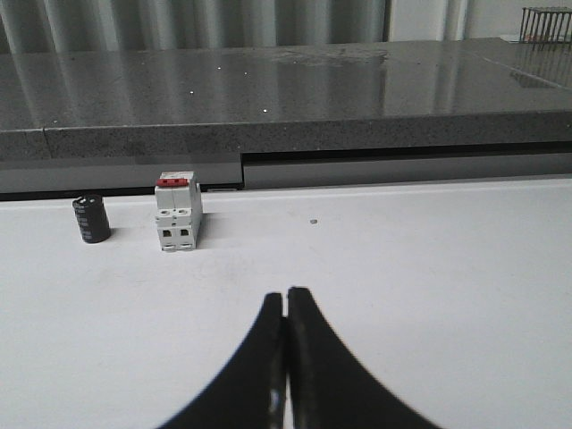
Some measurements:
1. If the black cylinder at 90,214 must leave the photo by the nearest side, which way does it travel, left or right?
left
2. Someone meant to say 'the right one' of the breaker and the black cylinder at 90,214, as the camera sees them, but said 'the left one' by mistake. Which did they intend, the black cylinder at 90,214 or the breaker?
the breaker
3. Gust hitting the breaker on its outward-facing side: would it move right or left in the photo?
right
